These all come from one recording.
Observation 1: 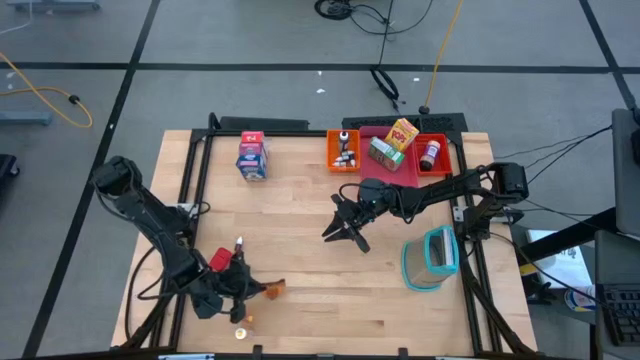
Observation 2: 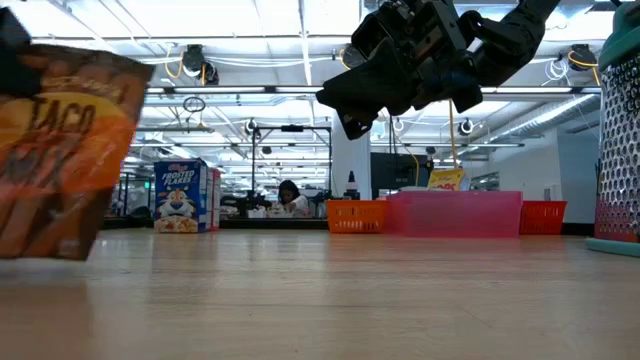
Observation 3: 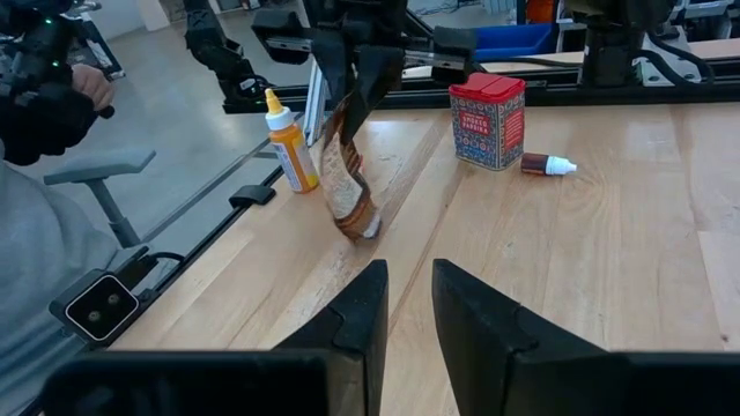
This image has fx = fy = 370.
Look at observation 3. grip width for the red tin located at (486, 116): 7.1 cm
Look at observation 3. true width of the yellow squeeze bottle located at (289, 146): 3.4 cm
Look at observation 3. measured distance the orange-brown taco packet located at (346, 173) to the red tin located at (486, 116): 15.2 cm
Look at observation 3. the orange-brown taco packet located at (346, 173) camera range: 31.2 cm
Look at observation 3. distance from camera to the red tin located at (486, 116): 35.9 cm
